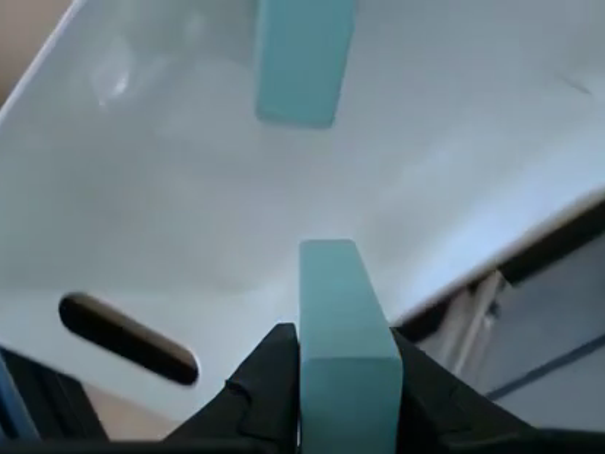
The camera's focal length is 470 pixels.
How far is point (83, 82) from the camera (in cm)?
14.7
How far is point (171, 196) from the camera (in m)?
0.19
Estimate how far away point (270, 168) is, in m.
0.19
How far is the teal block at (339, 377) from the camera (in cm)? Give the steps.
Physical size ≈ 1.5 cm
Edge pixels: (301, 378), (403, 377)
Apparent size = sqrt((403 - 301)^2 + (378 - 377)^2) = 102 px
Depth = focal length * physical size / apparent size = 470 * 1.5 / 102 = 6.9 cm
